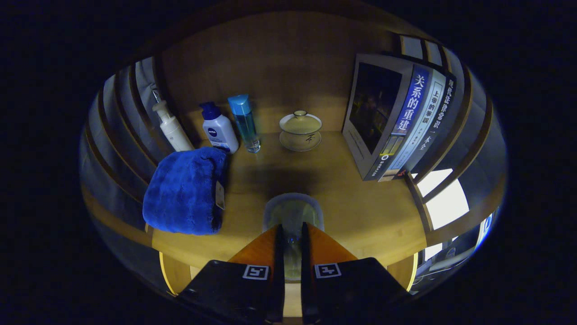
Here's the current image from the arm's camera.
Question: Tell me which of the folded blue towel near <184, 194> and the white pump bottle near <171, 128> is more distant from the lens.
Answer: white pump bottle

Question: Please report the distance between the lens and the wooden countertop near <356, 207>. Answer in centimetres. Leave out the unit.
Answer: 22.4

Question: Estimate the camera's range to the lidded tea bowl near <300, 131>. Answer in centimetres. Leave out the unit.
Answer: 26.5

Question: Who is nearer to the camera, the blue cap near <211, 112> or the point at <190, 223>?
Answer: point at <190, 223>

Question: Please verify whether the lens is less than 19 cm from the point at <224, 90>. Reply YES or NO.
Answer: NO.

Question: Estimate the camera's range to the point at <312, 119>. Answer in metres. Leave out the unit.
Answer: 0.282

